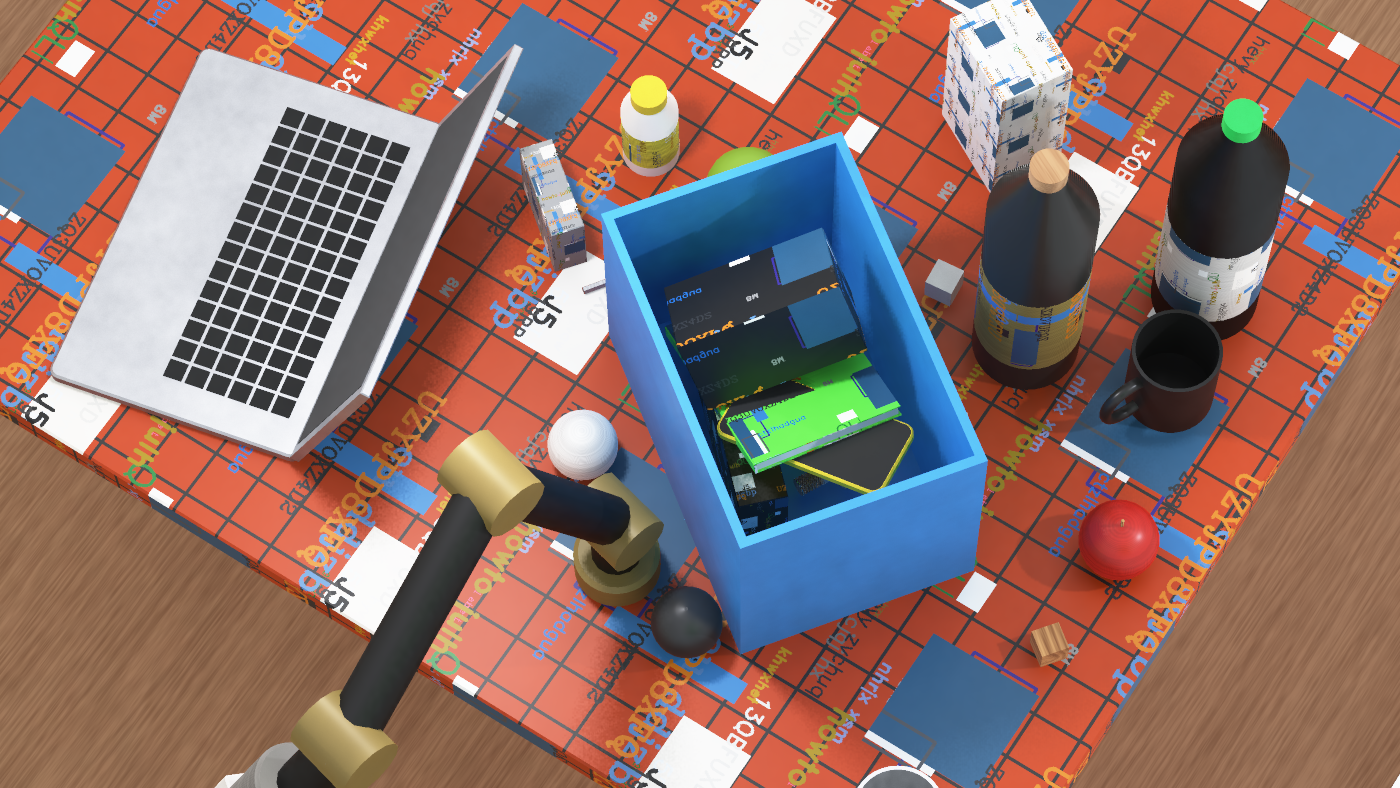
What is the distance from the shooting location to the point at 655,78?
141.04 inches

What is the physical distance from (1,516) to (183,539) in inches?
7.21

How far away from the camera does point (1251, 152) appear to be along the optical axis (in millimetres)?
3351

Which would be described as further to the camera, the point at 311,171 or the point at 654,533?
the point at 311,171

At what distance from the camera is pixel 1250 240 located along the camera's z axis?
3433mm

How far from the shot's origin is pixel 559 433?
11.525ft

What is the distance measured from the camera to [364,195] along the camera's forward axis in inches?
143.51

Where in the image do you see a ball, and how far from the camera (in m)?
(582,444), 3.504 m

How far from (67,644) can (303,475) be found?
815 millimetres

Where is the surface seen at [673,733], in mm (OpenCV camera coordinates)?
(-21, 267, 3460)

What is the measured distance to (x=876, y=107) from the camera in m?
3.689

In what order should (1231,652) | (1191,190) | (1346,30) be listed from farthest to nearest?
(1346,30)
(1231,652)
(1191,190)

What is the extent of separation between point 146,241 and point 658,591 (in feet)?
1.717

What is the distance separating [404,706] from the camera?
426.2 centimetres

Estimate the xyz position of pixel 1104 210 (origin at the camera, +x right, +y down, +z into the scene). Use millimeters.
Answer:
(335, -152, 3647)

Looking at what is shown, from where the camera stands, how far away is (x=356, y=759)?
3.124 meters

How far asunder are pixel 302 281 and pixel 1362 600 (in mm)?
1227

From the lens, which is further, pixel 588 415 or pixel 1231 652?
pixel 1231 652
